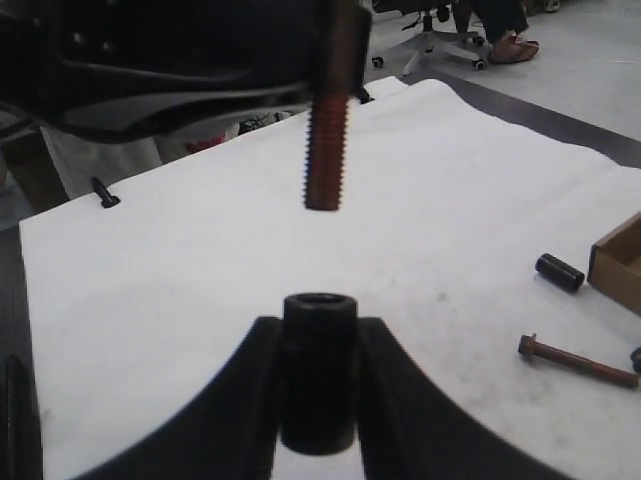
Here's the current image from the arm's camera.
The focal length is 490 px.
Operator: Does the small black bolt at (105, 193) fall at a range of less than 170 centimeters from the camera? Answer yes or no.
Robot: yes
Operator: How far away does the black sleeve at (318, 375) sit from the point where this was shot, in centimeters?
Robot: about 10.7 centimeters
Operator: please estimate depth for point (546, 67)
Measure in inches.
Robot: about 99.3 inches
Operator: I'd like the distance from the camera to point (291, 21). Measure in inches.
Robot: about 4.3 inches
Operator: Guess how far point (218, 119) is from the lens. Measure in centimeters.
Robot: about 13.9 centimeters
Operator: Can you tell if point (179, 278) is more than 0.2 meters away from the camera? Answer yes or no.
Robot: yes
